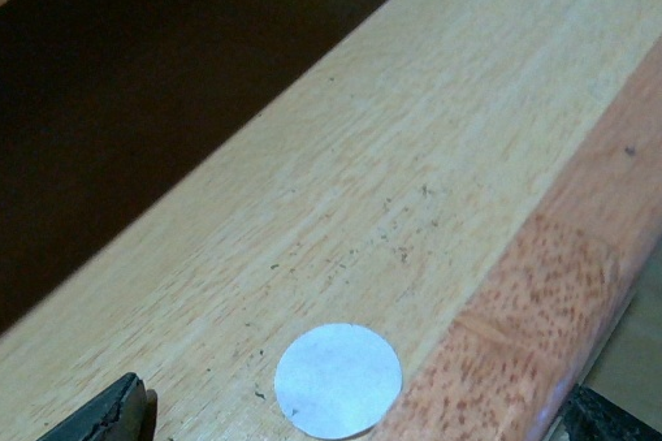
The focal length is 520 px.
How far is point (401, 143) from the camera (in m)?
0.134
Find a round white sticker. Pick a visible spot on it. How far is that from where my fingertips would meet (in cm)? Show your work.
Where the fingertips would meet: at (353, 403), depth ≈ 10.2 cm
Round white sticker: at (337, 381), depth ≈ 10.2 cm
Forward = object depth − fingertip depth = 10.2 − 10.2 = 0.0 cm
Right of the fingertips ≈ -0.3 cm
Down from the fingertips ≈ -0.4 cm
Distance = √(forward² + right² + down²) = √(0.0² + (-0.3)² + (-0.4)²) = 0.5 cm
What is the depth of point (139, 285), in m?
0.123
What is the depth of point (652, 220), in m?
0.102
